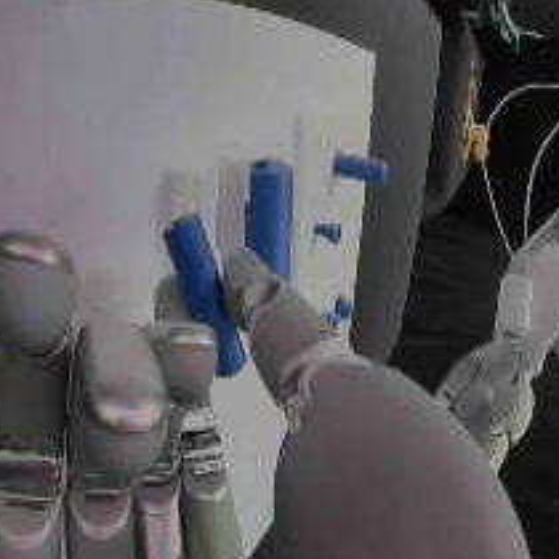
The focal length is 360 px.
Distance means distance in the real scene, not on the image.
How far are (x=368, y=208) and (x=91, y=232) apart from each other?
0.354 meters

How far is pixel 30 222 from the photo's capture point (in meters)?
0.112

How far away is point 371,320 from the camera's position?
1.870 ft

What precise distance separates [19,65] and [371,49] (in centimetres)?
34.3

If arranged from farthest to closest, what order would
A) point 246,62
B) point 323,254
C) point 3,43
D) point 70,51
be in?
1. point 323,254
2. point 246,62
3. point 70,51
4. point 3,43

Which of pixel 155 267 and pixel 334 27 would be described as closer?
pixel 155 267

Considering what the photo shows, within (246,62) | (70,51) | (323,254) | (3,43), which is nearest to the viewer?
(3,43)

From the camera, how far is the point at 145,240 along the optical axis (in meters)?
0.160

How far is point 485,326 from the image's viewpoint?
66.48 inches

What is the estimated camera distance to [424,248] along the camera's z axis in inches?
92.59

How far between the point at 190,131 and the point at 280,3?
111mm

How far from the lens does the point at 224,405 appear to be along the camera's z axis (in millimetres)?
239

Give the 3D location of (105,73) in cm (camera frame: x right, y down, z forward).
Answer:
(-6.7, -6.9, 12.7)

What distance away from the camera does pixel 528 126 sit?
8.181 feet

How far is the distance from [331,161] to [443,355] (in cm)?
141.6

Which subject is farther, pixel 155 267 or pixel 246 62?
pixel 246 62

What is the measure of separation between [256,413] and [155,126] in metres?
0.197

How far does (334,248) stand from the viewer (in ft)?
1.126

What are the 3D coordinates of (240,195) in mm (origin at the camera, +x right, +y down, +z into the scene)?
(-22, -40, 212)

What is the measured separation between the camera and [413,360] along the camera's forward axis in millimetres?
1452

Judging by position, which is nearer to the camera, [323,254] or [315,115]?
[315,115]

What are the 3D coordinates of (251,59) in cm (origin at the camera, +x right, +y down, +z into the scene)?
(-1.4, -10.4, 19.9)

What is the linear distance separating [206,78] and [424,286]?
78.58 inches
